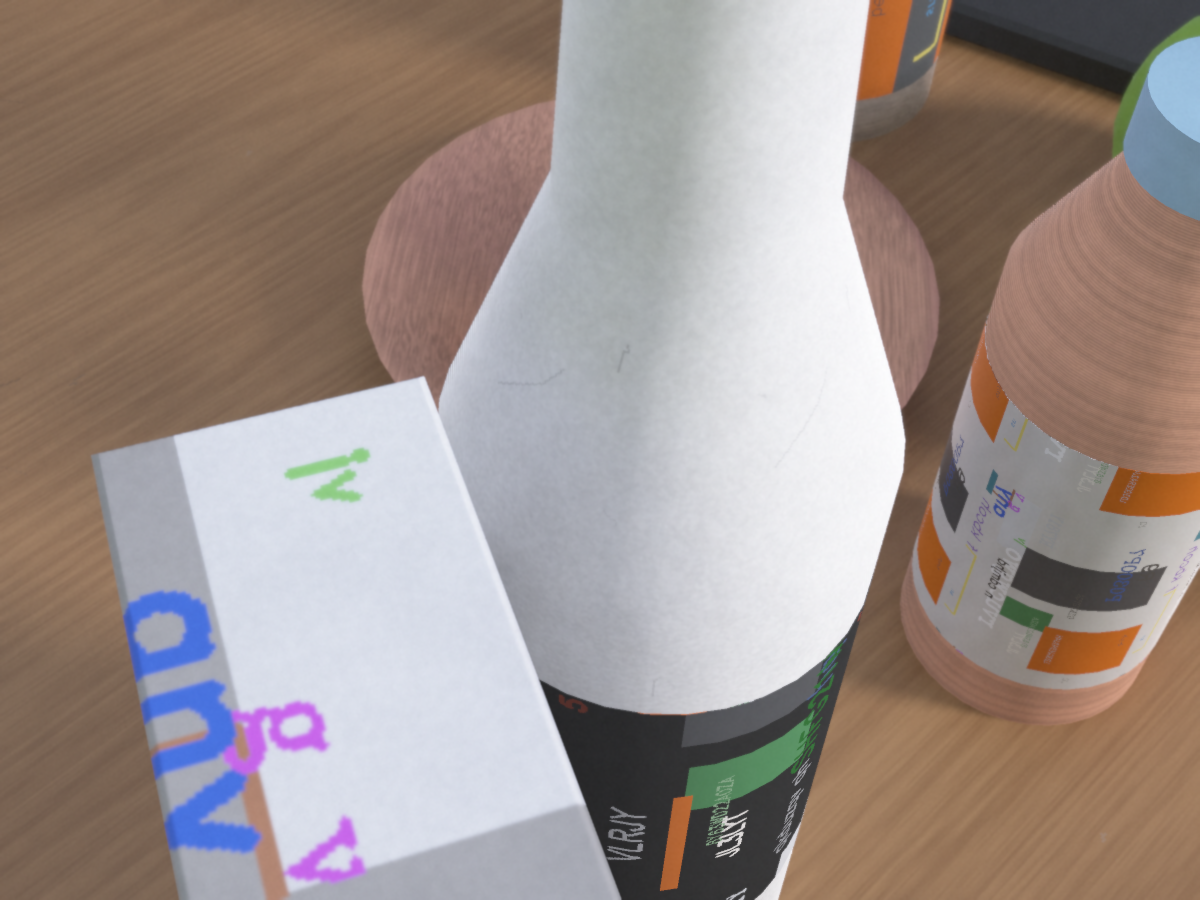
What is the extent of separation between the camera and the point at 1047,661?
318 millimetres

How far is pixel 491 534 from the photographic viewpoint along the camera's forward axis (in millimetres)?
193

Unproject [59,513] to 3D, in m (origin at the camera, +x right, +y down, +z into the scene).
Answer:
(-0.122, 0.014, 0.363)

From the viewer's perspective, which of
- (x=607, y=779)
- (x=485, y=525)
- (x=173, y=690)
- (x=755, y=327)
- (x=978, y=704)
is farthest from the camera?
(x=978, y=704)

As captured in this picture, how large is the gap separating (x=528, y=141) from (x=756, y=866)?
0.752ft

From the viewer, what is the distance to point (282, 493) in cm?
15.9

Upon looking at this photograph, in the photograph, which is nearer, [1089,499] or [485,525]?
[485,525]

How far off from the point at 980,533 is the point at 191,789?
198 millimetres

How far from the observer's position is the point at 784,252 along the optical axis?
0.165 metres

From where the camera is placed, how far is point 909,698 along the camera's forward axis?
341 mm

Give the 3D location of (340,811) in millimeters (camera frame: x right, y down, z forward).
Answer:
(-22, 31, 138)

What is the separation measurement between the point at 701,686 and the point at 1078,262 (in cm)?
10.7

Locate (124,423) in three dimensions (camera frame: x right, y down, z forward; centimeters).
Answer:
(-11.3, -0.6, 38.0)

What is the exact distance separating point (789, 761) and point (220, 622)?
0.107 meters

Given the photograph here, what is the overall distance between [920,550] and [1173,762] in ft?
0.223

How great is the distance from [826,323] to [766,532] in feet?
0.083

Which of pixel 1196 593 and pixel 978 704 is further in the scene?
pixel 1196 593

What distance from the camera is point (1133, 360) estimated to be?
0.845ft

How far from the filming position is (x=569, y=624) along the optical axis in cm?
19.4

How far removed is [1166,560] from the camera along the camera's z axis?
293 millimetres

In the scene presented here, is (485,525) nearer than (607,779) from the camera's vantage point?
Yes

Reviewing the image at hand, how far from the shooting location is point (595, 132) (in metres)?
0.157

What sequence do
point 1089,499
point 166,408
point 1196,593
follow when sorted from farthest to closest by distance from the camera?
point 166,408, point 1196,593, point 1089,499
